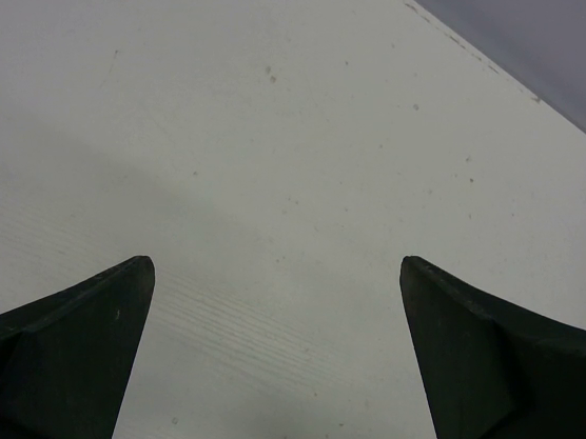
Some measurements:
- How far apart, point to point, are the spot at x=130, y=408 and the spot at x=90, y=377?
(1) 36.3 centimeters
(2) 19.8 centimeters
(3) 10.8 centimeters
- 2
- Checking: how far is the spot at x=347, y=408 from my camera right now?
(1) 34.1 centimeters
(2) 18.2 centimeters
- 1
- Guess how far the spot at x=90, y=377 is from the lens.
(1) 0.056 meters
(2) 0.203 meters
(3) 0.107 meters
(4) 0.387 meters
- 3
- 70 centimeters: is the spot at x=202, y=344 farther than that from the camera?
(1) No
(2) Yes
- 1
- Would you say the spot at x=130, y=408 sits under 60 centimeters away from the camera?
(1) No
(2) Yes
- 2
